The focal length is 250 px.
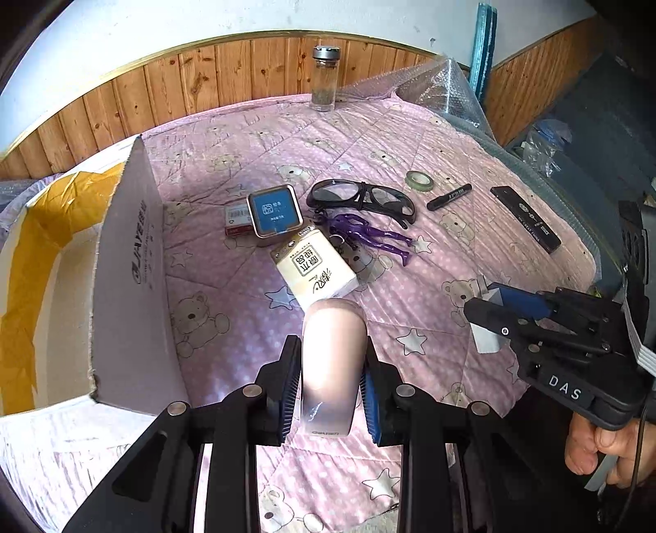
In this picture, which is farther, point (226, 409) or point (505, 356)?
point (505, 356)

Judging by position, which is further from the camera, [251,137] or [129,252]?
[251,137]

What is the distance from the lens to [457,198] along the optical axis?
365mm

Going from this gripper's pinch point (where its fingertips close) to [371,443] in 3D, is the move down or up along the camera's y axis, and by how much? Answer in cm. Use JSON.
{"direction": "down", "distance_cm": 9.5}

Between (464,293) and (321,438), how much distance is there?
0.212 m

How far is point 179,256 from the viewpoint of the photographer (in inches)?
9.98

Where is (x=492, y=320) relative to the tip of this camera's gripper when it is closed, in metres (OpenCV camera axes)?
(0.104, -0.008, 0.002)

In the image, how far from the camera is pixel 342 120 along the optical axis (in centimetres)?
51.8

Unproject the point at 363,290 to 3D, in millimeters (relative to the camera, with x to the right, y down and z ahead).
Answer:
(36, 12, 248)

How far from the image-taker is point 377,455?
0.520 feet

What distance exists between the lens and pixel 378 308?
23.8 centimetres

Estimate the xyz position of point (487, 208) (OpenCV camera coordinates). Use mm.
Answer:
(278, -122, 364)

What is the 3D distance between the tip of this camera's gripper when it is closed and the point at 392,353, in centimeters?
10.5

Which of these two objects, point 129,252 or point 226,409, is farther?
point 129,252

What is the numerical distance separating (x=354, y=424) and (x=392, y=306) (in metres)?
0.117

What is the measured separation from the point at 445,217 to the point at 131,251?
0.376m

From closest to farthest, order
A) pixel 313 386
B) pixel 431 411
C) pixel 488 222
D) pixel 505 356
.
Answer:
pixel 431 411, pixel 313 386, pixel 505 356, pixel 488 222

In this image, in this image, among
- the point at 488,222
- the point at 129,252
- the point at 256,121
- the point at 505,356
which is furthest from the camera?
the point at 256,121

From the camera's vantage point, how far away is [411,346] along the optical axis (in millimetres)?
217

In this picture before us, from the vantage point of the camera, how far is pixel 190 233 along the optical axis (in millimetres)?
274

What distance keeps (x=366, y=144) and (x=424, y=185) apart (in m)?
0.164

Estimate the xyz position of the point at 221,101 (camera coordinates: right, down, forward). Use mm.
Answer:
(-284, -471, 504)

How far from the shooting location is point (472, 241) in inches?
12.11

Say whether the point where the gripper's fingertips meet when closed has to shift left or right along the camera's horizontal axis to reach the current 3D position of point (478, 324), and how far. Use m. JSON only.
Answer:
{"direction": "right", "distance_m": 0.103}

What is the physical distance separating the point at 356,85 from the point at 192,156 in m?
0.550

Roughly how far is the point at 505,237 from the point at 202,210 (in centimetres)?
44.9

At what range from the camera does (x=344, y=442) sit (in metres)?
0.164
